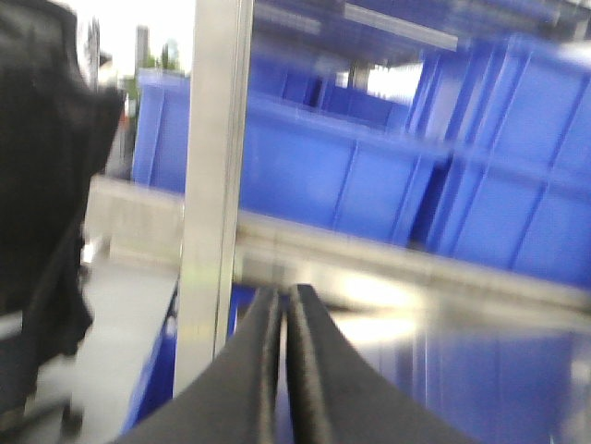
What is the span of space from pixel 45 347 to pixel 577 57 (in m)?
1.065

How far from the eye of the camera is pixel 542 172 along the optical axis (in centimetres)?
66.1

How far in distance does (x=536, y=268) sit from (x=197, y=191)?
1.771 feet

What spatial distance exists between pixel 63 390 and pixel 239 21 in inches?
50.91

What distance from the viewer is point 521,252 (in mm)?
707

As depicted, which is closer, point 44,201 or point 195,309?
point 195,309

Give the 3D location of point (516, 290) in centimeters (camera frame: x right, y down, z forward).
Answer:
(33.4, 12.8, 66.1)

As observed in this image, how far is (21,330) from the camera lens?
2.896ft

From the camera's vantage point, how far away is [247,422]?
0.063 meters

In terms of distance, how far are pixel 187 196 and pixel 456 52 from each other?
0.514 m

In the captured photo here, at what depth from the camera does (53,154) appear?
799mm

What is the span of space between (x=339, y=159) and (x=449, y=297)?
9.71 inches

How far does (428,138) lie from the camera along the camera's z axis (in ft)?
2.565

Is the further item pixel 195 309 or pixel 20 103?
pixel 20 103

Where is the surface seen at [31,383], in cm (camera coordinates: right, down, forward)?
(-51.0, 36.4, 91.6)

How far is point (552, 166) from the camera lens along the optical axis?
66.4 centimetres

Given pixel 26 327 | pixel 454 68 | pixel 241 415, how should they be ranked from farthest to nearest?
1. pixel 26 327
2. pixel 454 68
3. pixel 241 415

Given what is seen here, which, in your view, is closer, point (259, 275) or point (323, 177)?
point (259, 275)

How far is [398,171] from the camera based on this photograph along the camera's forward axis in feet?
2.275

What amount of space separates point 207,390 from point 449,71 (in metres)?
0.802

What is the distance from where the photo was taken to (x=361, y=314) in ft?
1.854

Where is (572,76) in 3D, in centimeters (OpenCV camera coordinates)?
(40.0, -17.6, 63.8)

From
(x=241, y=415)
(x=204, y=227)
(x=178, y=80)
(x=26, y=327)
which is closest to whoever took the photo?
(x=241, y=415)
